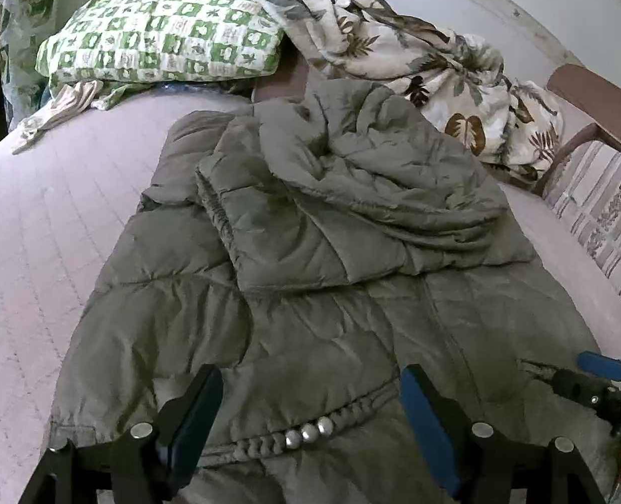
camera depth of the spot at (x=212, y=232) - 22 centimeters
sensor-to-spot at (x=509, y=306) distance - 25 centimeters
far object the spot at (x=388, y=352) vs the spot at (x=336, y=228) - The spot at (x=336, y=228)
